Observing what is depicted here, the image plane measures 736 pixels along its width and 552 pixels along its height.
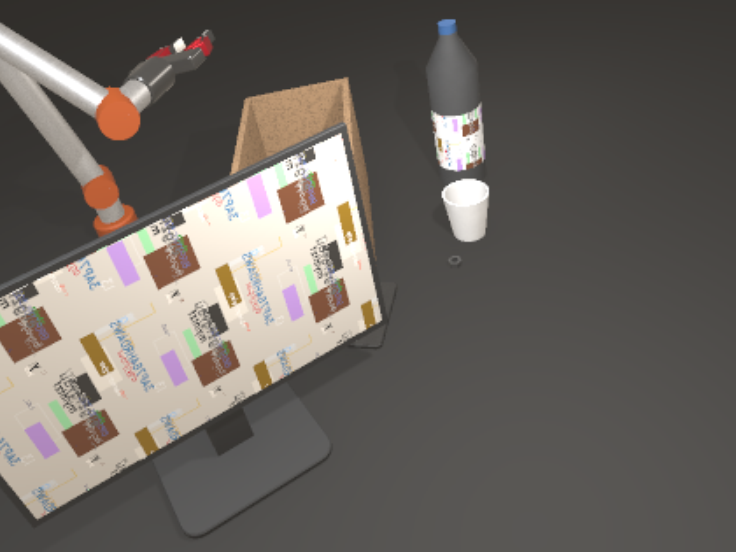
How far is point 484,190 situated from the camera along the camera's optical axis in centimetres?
119.2

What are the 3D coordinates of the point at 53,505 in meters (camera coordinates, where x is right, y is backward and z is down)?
(-0.376, -0.821, 0.275)

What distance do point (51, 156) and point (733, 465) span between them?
64.13 inches

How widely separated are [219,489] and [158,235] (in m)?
0.37

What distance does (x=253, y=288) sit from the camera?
32.45 inches

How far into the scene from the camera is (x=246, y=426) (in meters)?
0.95

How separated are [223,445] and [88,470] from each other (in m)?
0.18

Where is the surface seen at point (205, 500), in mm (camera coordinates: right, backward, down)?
(-209, -902, 287)

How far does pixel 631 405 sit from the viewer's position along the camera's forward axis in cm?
92.9

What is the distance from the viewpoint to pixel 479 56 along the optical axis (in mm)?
1747

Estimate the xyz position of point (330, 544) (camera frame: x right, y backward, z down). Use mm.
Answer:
(-46, -846, 314)

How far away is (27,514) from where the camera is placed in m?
0.81

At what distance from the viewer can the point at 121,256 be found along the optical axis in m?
0.71

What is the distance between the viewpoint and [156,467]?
952 millimetres

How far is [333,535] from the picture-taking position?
85.4 cm
